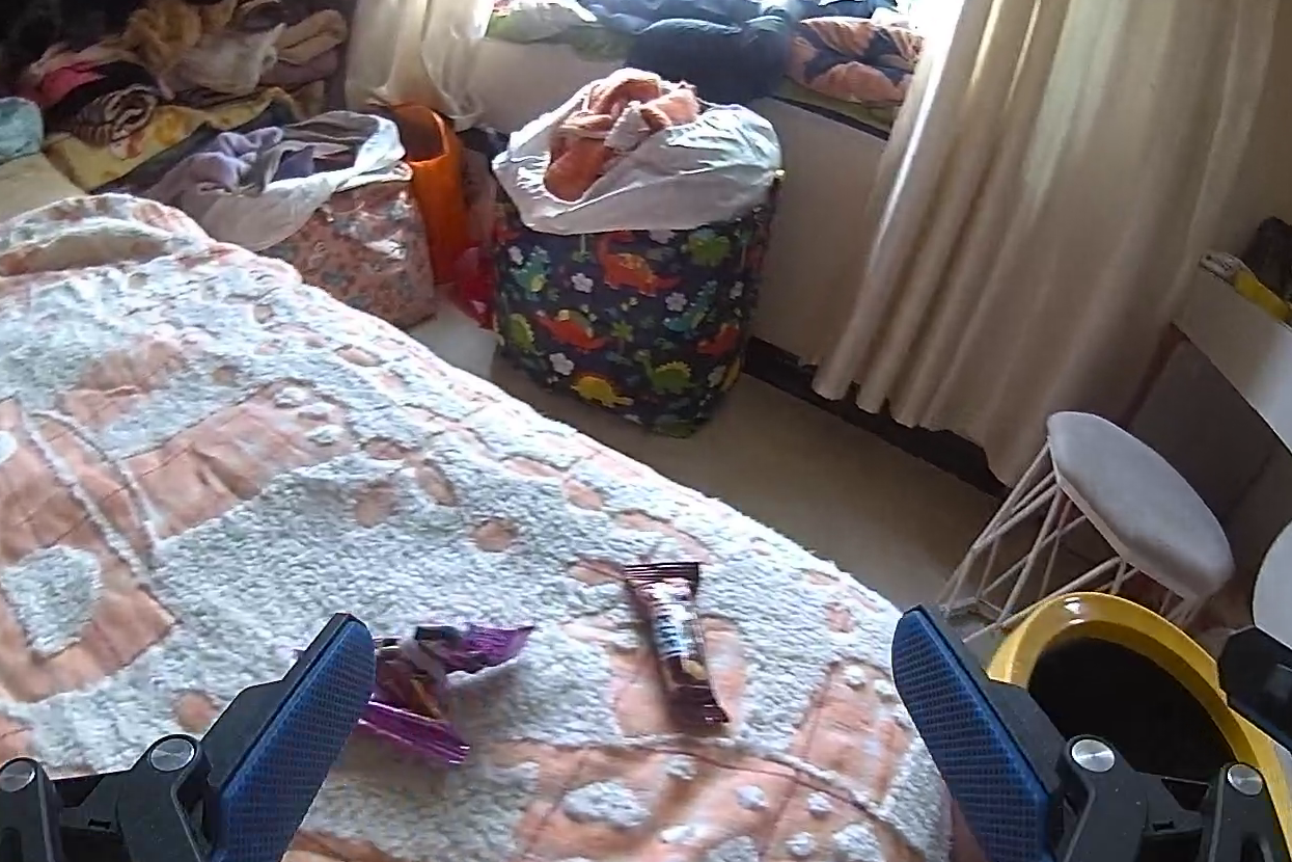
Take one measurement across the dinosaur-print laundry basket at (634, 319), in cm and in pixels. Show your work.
Real span ~ 50.3 cm
Opposite edges: (495, 310), (753, 310)
Span in the image = 753 - 495 = 258 px
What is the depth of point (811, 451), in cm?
132.1
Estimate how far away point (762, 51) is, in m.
1.108
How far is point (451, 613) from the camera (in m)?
0.234
